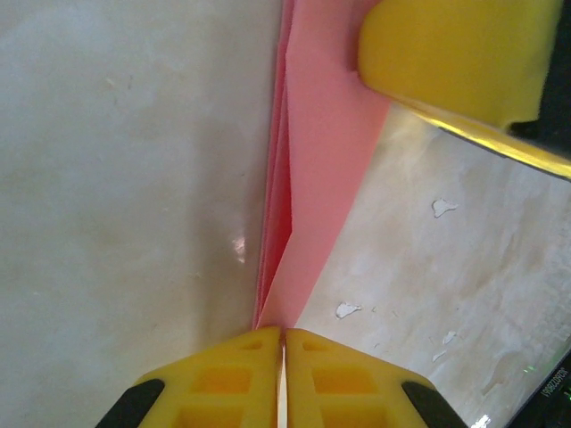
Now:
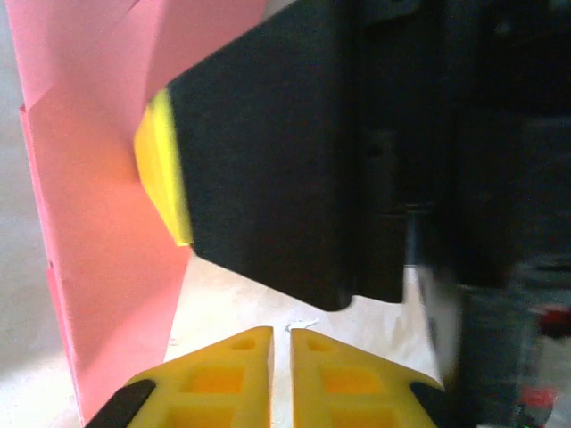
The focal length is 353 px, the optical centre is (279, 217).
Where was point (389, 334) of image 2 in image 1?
[502, 250]
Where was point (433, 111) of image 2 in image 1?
out of view
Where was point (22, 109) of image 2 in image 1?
out of view
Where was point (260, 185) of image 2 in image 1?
out of view
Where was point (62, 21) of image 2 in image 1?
out of view
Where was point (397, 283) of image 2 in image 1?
moved
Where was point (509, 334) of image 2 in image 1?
out of view
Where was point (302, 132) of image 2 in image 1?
out of view
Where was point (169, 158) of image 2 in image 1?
out of view
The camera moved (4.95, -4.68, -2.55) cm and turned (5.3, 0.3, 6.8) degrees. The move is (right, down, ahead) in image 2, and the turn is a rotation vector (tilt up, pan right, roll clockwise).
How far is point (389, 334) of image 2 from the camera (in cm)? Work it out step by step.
Match in image 1: (502, 250)
Lens distortion: small
Without the rotation = (502, 250) rotated by (-5.3, -0.3, -6.8) degrees = (506, 256)
Disparity in x = 506 - 389 = 117 px
Pixels from centre = 506 - 279 = 227 px
Depth = (focal length * move right - pixels from centre * move ahead) / disparity = (353 * 4.95 - 227 * (-2.55)) / 117 = (1747.35 - (-578.85)) / 117 = 2326.2 / 117 = 19.9 cm
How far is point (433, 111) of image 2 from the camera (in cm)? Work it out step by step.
Match in image 1: out of view, so can't triangulate
Depth by eye ≈ 5.3 cm
